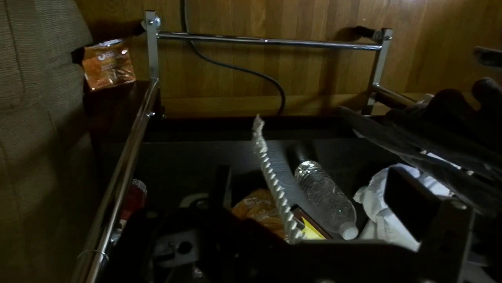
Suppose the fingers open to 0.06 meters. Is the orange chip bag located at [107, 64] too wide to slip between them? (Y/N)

Y.

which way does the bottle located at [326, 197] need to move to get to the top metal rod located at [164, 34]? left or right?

Left.

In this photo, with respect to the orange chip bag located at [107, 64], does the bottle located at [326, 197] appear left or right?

Right.

